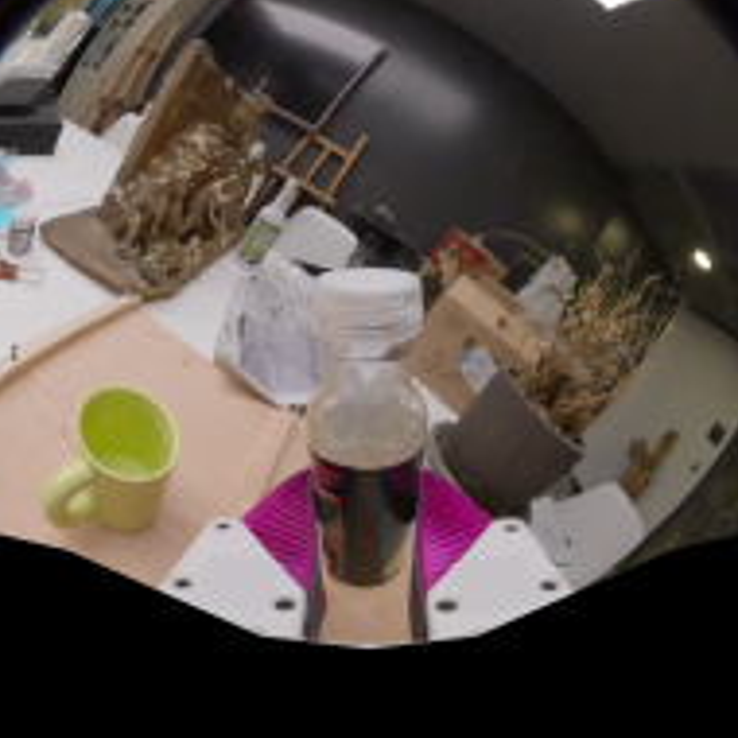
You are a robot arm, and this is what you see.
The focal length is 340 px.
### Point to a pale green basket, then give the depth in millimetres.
Not found

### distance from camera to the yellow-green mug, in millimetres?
About 221 millimeters

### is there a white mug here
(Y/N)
N

